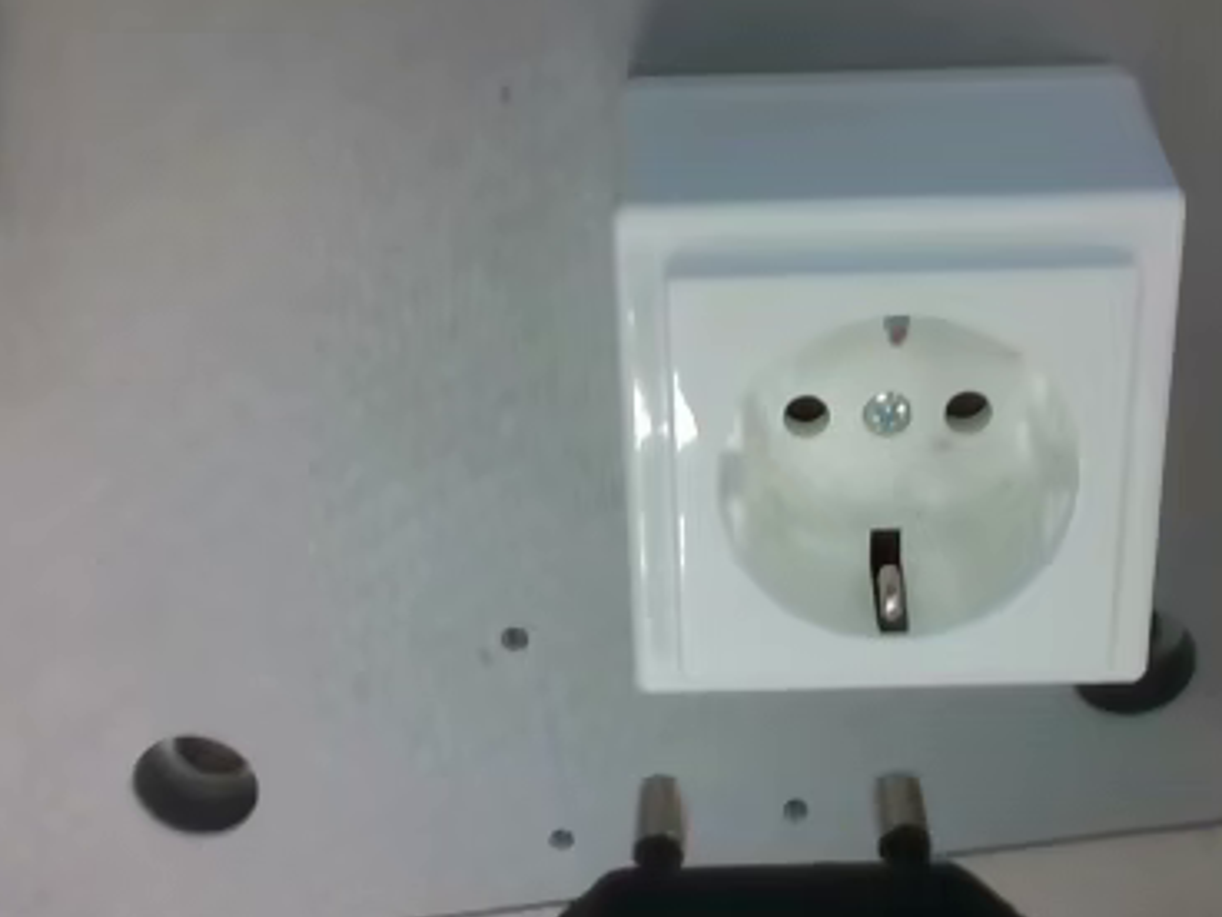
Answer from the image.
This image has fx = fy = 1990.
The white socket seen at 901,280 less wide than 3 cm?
Nope
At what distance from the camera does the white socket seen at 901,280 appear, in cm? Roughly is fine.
The depth is 21 cm.
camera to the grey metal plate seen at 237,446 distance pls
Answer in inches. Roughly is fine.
It's about 11 in away.
